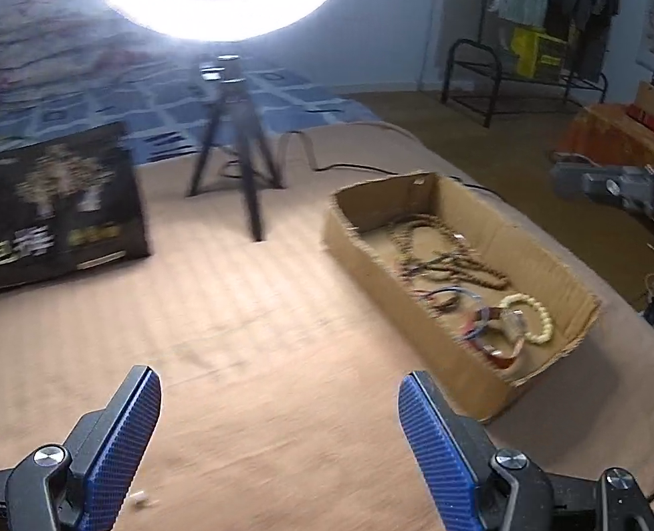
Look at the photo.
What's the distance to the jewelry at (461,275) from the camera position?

42.2 cm.

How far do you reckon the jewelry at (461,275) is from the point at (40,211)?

43.5 cm.

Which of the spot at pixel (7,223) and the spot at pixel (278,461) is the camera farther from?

The spot at pixel (7,223).

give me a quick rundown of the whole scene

A gripper with two blue-padded fingers faces a tan-covered surface holding a shallow cardboard box of beads, bracelets and a watch. A bright light on a small black tripod and a black printed package sit further back. Behind them are a blue patterned cloth and a black metal rack on the floor.

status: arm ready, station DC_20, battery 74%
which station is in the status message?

DC_20

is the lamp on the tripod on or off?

on, shining brightly

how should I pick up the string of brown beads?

Pinch one strand gently and lift slowly so it doesn't snag on the other pieces.

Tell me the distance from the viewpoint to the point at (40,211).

32.9 cm.

